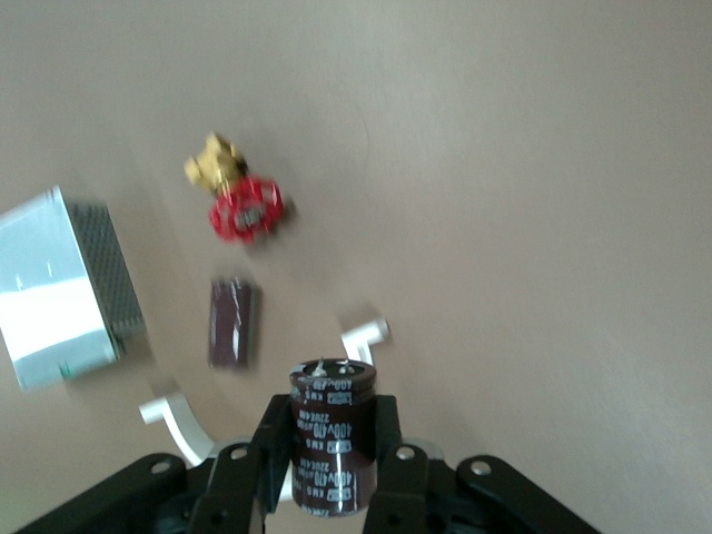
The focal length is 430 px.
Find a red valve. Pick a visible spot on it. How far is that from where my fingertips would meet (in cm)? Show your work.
Where the fingertips would meet: pixel (332, 434), depth ≈ 16.4 cm
Red valve: pixel (248, 210), depth ≈ 27.9 cm
Ahead = object depth − fingertip depth = 27.9 − 16.4 = 11.5 cm
Right of the fingertips ≈ -6.1 cm
Down from the fingertips ≈ -10.2 cm
Total distance = √(ahead² + right² + down²) = √(11.5² + (-6.1)² + (-10.2)²) = 16.5 cm
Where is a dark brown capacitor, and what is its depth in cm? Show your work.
Location: (234, 300)
Edges: (229, 367), (235, 278)
Size in the image = √((235 − 229)² + (367 − 278)²) = 89 px
Physical size ≈ 6.4 cm
Distance = focal length × physical size / size in the image = 430 × 6.4 / 89 = 30.9 cm
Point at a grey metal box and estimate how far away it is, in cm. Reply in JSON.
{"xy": [70, 308], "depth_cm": 31.6}
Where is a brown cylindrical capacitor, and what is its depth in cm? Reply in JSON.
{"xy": [332, 389], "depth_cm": 13.7}
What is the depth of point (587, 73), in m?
0.258
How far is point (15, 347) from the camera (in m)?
0.332
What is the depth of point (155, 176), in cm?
33.5
